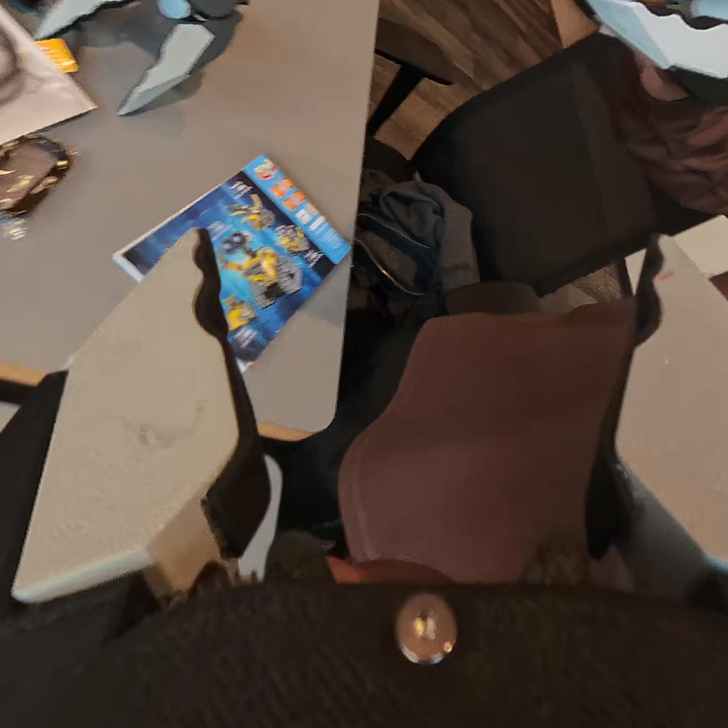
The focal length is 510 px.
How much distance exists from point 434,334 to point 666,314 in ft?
1.387

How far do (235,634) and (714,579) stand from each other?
2.04 inches

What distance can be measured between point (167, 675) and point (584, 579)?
0.140 feet

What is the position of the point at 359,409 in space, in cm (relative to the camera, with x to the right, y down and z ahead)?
(0.0, 3.7, 52.4)

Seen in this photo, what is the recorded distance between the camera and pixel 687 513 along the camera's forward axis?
6.3cm

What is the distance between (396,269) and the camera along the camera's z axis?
899 millimetres

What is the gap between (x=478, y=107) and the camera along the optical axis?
3.267ft

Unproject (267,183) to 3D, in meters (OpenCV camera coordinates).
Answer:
(-0.091, -0.181, 0.492)

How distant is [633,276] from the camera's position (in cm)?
271.2

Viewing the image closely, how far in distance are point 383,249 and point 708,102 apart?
67.1 centimetres

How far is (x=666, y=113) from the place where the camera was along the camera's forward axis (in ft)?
1.126

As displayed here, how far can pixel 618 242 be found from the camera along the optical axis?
85.1 cm

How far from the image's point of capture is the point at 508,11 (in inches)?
129.20

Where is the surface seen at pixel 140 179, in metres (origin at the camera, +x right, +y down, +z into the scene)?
(-0.180, -0.156, 0.425)

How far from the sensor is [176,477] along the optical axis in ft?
0.249

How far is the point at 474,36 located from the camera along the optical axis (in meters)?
2.733

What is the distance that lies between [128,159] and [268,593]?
0.449 metres

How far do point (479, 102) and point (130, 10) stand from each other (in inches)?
29.27
